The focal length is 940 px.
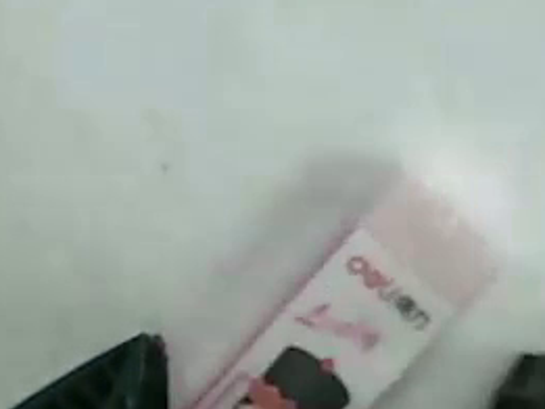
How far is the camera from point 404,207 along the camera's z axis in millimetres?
125

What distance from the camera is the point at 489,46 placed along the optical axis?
0.124m

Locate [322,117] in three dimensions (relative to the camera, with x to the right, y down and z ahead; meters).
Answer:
(0.007, -0.012, 0.129)

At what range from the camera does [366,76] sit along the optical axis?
128mm

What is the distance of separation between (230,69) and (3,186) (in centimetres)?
3.9

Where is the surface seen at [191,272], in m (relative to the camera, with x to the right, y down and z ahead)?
(-0.012, 0.010, 0.135)

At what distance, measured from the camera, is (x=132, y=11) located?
132 millimetres

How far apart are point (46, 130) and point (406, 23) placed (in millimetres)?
53

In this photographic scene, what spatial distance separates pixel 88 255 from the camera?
0.452 feet

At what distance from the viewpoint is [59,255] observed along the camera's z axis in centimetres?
13.9

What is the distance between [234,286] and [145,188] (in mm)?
19

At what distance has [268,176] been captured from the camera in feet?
0.432

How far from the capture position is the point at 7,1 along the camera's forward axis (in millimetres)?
135

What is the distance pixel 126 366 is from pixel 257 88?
0.137 ft

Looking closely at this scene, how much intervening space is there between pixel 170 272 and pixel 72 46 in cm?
3.5

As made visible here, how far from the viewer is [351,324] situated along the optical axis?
0.124 metres

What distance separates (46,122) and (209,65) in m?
0.026

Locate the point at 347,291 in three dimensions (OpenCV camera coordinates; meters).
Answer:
(0.010, 0.011, 0.123)
